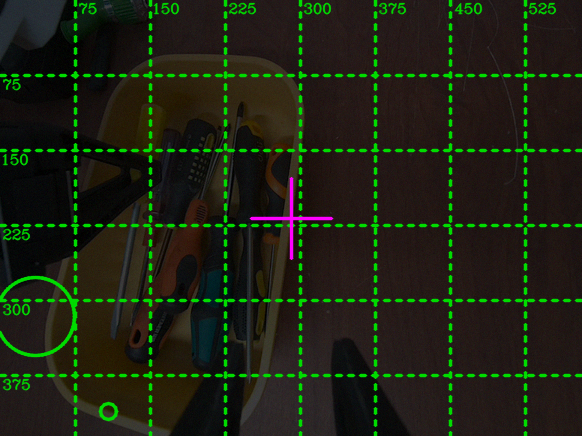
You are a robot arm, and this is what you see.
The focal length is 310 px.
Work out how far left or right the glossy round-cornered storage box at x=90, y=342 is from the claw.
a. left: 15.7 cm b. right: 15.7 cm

a

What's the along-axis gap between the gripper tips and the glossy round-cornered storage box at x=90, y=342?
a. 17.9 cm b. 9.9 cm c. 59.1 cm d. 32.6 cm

b

